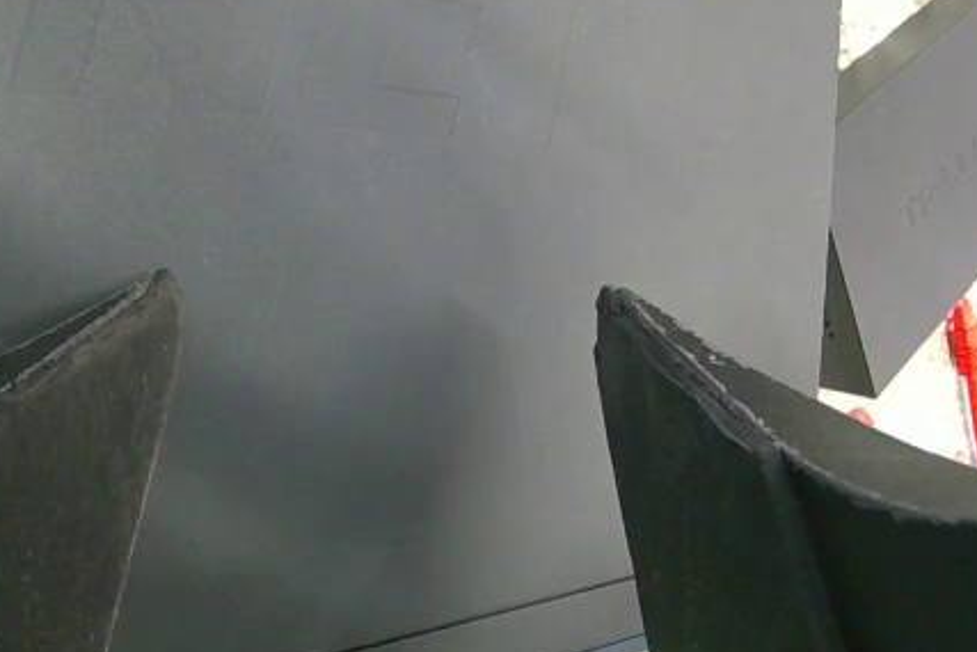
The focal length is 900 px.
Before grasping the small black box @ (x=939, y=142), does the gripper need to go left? No
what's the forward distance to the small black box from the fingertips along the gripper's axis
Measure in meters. 0.149 meters
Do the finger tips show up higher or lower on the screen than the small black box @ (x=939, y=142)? Lower
